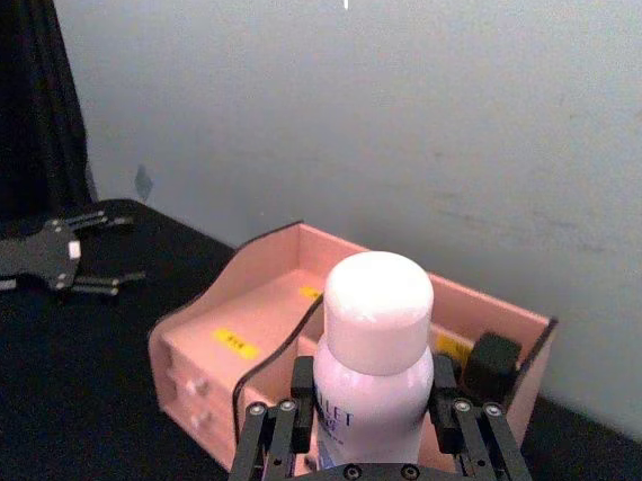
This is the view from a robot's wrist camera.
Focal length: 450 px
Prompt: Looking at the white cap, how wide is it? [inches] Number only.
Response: 1.2

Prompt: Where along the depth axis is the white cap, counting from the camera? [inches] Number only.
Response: 4.8

